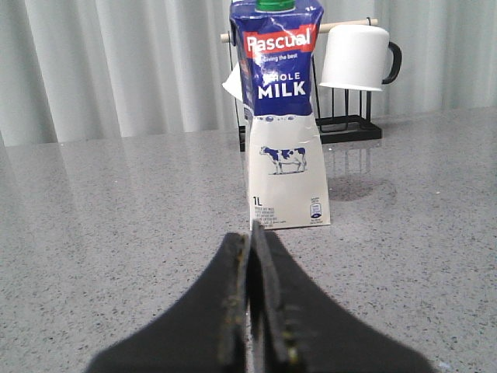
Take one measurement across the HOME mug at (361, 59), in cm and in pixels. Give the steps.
Physical size ~ 8.5 cm
Edge pixels: (358, 89), (366, 26)
Size in the image = sqrt((366 - 358)**2 + (89 - 26)**2) = 64 px
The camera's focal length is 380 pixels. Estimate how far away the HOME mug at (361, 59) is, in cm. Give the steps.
Depth = focal length * physical size / size in the image = 380 * 8.5 / 64 = 50.5 cm
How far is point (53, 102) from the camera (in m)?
0.76
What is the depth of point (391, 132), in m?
0.66
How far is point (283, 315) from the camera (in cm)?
6.9
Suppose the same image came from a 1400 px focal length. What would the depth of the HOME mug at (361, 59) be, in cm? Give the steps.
Depth = focal length * physical size / size in the image = 1400 * 8.5 / 64 = 185.9 cm
